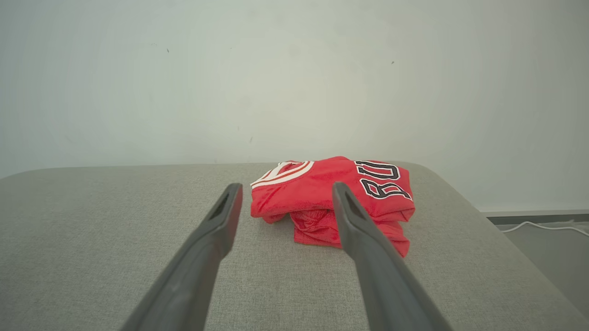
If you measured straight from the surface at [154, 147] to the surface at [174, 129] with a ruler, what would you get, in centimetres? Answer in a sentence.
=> A straight line from the surface at [154, 147] to the surface at [174, 129] would be 9.2 centimetres long.
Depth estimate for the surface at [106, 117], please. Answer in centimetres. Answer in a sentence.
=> The camera is separated from the surface at [106, 117] by 63.6 centimetres.
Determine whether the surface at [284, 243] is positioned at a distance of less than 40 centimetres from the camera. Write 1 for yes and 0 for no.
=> 1
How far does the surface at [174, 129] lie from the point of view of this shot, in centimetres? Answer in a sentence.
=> The surface at [174, 129] is at a depth of 65.3 centimetres.
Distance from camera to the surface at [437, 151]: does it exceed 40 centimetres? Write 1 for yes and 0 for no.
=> 1
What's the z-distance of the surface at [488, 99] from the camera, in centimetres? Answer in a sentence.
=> In camera coordinates, the surface at [488, 99] has a depth of 61.6 centimetres.
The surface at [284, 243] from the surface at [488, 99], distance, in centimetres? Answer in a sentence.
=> The distance of the surface at [284, 243] from the surface at [488, 99] is about 71.3 centimetres.
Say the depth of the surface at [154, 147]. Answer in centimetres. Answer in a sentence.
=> The estimated depth of the surface at [154, 147] from the camera is 67.8 centimetres.
